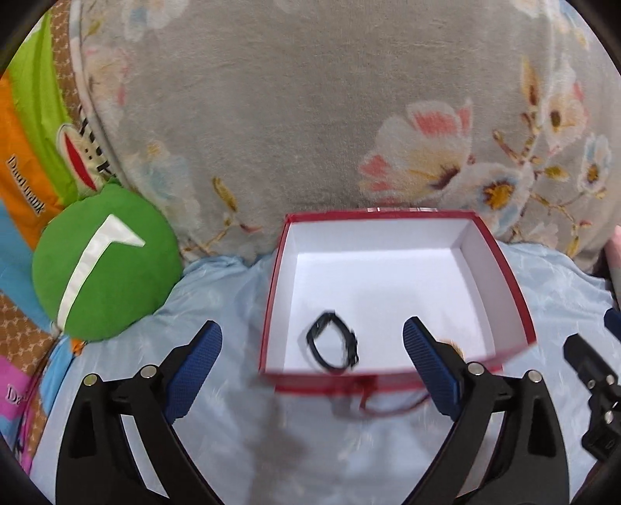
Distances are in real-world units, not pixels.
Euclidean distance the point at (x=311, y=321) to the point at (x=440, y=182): 0.293 m
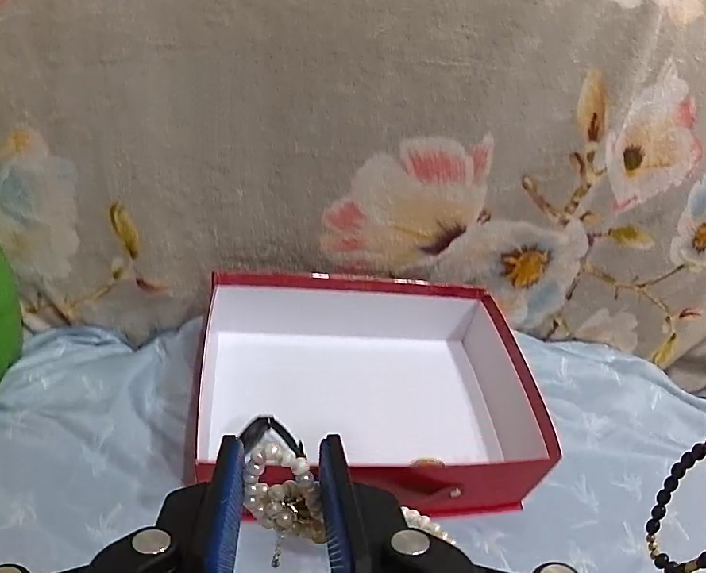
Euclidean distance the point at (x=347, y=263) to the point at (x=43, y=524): 0.419 m
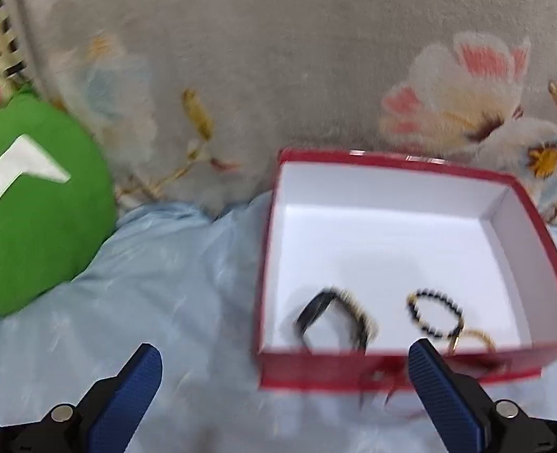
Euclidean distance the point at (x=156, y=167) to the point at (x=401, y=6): 0.365 m
